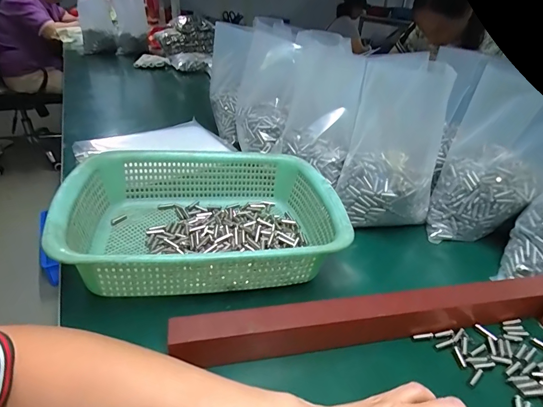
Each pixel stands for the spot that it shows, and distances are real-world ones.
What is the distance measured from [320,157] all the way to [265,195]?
3.94 inches

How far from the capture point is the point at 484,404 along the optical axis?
0.286m

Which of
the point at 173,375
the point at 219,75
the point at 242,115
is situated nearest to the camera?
the point at 173,375

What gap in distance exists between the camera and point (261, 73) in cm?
62.8

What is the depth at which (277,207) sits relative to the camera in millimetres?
518

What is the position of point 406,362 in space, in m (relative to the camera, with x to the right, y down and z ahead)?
(0.124, 0.147, 0.320)

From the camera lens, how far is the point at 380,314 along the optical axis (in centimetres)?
31.5

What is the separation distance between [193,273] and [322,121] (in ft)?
1.004

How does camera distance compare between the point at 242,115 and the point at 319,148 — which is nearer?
the point at 319,148

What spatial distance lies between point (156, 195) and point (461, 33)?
1.160 m

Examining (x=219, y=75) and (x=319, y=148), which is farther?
(x=219, y=75)

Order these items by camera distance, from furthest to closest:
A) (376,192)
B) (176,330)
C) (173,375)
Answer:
(376,192) > (176,330) > (173,375)

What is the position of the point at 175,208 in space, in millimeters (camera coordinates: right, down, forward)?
(-132, 6, 480)

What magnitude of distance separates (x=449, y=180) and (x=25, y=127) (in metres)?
2.217

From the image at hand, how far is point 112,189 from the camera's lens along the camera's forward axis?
45.8 centimetres

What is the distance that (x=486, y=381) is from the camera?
30.2cm

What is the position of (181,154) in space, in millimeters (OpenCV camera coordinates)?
(-122, -66, 470)

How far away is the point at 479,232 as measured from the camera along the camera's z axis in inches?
18.72

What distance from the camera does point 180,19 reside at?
1287 mm

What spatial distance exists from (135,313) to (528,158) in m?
0.476

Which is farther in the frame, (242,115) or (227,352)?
(242,115)

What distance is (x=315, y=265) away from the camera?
36.7cm

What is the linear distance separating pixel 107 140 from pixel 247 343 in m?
0.460
